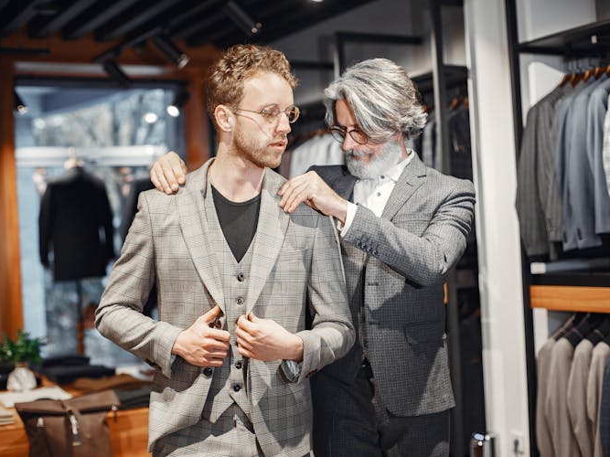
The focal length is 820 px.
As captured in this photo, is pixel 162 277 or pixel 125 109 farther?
pixel 125 109

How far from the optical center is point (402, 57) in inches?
219

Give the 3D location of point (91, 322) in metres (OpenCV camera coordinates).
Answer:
(-1.70, 0.75, 6.58)

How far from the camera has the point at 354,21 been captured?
232 inches

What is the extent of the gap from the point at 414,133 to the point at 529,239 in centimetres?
152

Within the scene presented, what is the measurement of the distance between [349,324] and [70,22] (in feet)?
16.0

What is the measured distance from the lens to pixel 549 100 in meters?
3.92

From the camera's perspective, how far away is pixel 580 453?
3.76 m

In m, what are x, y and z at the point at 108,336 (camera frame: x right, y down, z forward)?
(-0.50, 0.27, 2.09)

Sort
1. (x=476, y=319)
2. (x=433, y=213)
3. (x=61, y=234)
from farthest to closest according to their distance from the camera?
(x=61, y=234), (x=476, y=319), (x=433, y=213)

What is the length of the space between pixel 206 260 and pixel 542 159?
228cm

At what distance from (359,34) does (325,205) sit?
294cm

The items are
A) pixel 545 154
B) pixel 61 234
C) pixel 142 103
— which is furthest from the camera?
pixel 142 103

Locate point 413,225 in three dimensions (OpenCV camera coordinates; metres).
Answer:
(0.33, -0.01, 2.48)

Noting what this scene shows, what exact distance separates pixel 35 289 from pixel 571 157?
5672 mm

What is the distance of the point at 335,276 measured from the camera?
2.17 m

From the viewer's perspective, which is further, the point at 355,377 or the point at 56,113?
the point at 56,113

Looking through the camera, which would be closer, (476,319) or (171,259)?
(171,259)

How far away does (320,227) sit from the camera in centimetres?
221

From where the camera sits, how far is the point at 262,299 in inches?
82.1

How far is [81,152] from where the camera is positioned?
7.73m

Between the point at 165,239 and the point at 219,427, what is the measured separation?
0.49 m

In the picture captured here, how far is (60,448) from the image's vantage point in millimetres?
3426
